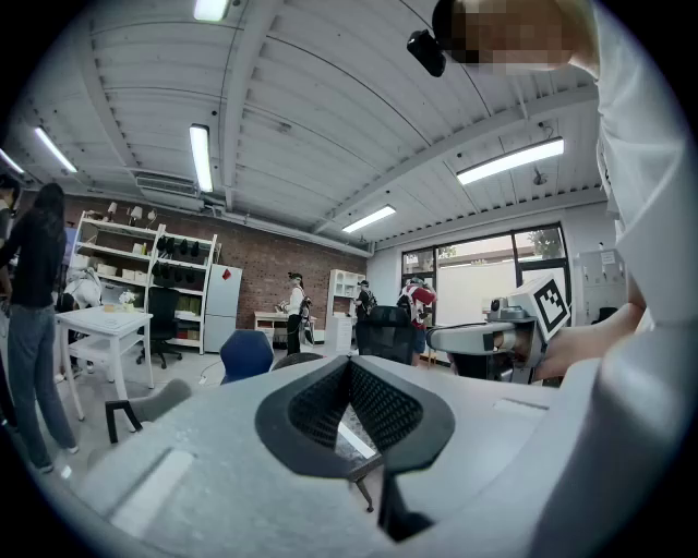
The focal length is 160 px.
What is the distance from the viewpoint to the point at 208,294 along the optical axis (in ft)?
7.338

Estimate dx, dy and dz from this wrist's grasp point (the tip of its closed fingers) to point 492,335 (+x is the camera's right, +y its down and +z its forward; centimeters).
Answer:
(16.9, 2.0, 4.6)

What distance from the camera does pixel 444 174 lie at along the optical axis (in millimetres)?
1853

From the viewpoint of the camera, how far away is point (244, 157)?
68.77 inches

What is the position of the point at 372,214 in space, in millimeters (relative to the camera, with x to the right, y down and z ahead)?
(404, -993, 2537)

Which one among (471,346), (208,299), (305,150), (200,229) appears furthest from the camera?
(200,229)

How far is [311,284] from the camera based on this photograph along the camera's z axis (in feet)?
13.142

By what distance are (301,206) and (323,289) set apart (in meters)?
2.083

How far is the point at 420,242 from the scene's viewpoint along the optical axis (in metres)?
3.842

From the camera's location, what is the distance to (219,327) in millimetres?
2299

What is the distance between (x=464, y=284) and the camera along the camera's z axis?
3013 millimetres

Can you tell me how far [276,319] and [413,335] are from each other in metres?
2.607

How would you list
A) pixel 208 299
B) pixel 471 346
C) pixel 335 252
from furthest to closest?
pixel 335 252
pixel 208 299
pixel 471 346

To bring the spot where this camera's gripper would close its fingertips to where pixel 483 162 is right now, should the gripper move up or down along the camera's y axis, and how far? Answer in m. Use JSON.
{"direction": "up", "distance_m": 1.186}

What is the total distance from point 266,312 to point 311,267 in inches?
59.08

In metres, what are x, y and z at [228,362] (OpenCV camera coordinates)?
(-0.982, 0.720, 1.092)

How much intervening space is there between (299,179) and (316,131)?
93.6cm

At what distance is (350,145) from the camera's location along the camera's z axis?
1620 millimetres

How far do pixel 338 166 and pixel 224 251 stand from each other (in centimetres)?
276.6

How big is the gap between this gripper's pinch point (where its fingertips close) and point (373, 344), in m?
1.290

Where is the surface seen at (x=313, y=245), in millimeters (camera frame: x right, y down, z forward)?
(-865, -767, 4120)

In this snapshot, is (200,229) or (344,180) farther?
(200,229)

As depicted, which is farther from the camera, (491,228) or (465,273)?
(465,273)

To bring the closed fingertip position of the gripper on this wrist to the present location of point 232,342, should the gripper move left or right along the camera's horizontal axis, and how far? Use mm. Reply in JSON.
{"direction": "left", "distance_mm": 964}

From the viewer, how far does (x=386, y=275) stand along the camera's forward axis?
4468 mm

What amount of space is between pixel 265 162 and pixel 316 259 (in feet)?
8.420
